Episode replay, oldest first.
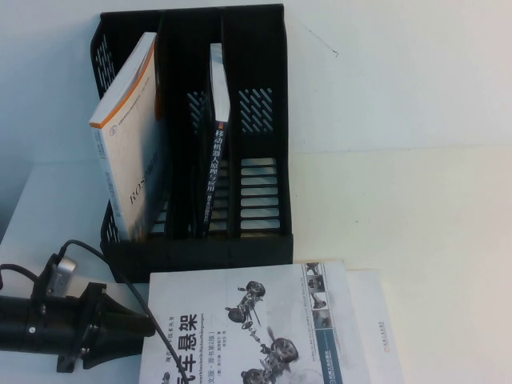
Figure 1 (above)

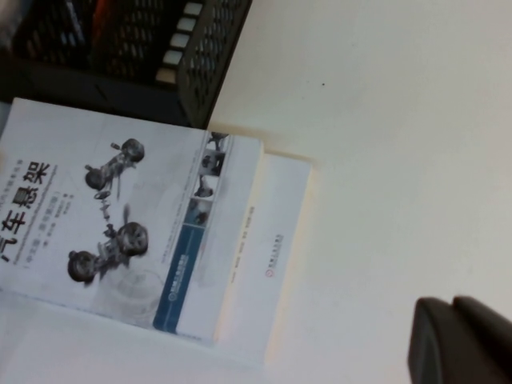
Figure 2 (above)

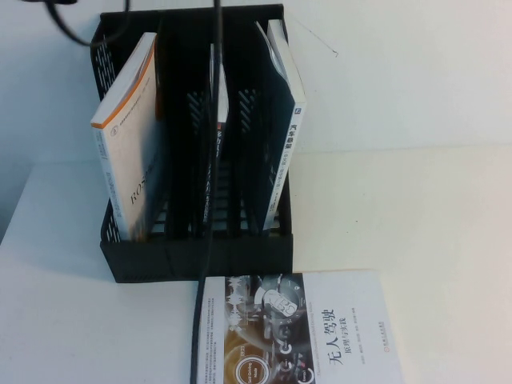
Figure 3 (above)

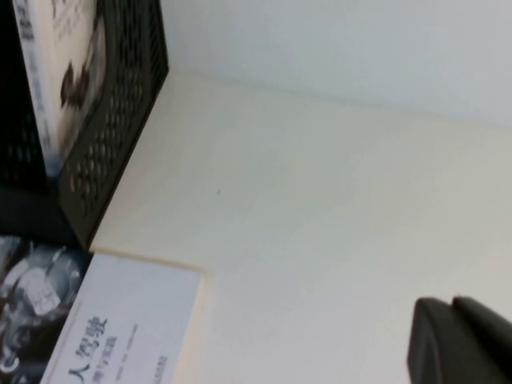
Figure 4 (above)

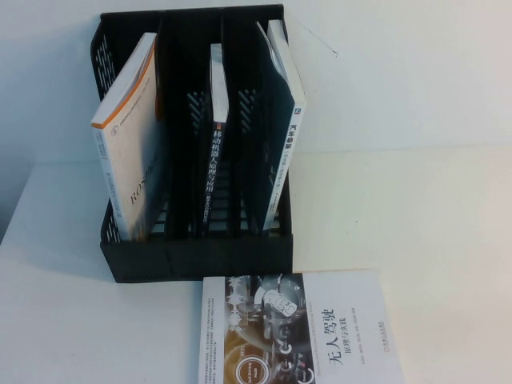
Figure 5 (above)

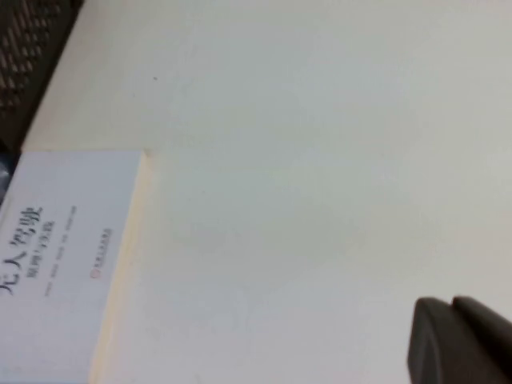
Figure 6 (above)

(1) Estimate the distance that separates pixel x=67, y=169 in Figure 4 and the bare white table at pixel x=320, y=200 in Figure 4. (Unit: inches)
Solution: 9.9in
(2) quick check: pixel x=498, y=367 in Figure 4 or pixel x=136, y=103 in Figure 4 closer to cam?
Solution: pixel x=498, y=367 in Figure 4
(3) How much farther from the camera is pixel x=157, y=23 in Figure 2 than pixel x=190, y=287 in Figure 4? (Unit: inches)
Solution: 3.5in
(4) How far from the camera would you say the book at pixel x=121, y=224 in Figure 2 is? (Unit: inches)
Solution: 17.4in
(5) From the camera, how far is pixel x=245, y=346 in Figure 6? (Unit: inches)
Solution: 12.5in
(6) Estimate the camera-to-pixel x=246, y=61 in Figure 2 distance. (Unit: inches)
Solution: 20.6in
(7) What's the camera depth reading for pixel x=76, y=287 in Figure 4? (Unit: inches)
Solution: 17.3in
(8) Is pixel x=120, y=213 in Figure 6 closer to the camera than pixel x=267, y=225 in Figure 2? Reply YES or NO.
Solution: YES
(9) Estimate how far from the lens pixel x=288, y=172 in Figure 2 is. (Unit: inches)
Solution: 18.0in
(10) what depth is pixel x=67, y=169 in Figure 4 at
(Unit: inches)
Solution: 15.6in
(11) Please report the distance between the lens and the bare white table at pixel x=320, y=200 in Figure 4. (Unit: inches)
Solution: 20.2in
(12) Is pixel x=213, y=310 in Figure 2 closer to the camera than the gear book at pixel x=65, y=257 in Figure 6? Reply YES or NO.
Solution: NO
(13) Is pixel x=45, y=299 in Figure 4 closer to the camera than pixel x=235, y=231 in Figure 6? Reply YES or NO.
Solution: NO
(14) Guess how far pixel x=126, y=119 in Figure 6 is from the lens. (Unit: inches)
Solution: 17.3in
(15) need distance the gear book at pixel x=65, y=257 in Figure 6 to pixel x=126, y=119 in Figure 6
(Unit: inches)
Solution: 5.7in
